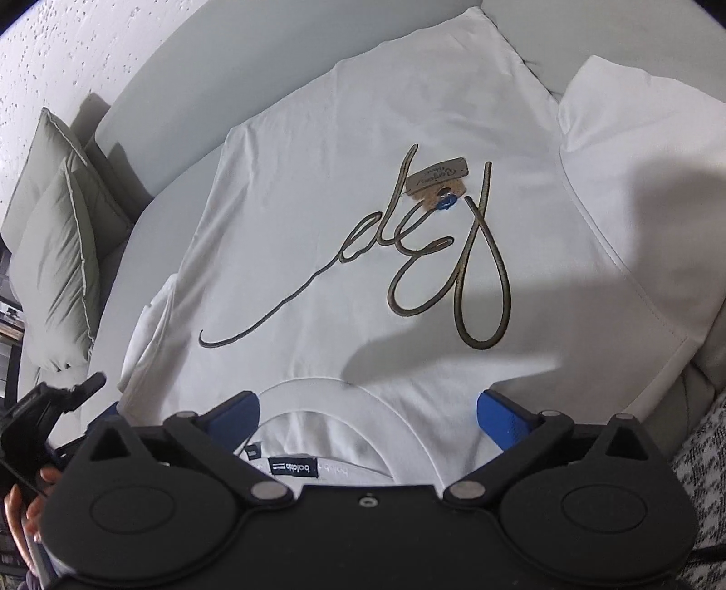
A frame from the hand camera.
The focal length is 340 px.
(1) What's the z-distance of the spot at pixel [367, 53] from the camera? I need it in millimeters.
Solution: 371 millimeters from the camera.
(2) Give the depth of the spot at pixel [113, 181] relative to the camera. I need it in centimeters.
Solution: It's 59.1 centimeters away.
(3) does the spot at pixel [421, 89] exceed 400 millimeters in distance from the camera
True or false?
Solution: false
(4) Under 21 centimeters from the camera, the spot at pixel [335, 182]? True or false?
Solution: false
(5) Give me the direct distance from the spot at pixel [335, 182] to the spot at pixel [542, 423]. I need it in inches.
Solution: Around 9.9 inches, point to point.
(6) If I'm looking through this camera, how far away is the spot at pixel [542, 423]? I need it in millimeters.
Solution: It's roughly 85 millimeters from the lens.
